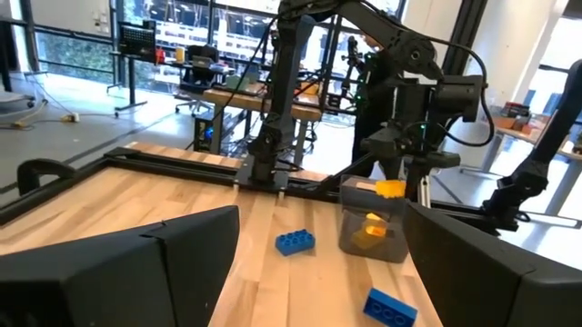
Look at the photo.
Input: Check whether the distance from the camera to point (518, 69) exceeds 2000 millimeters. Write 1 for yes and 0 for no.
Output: 1
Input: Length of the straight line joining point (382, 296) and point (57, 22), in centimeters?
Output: About 550.0 centimeters.
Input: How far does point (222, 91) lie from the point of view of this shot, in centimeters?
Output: 199.8 centimeters, roughly.
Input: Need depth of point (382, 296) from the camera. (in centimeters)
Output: Estimated at 40.3 centimeters.
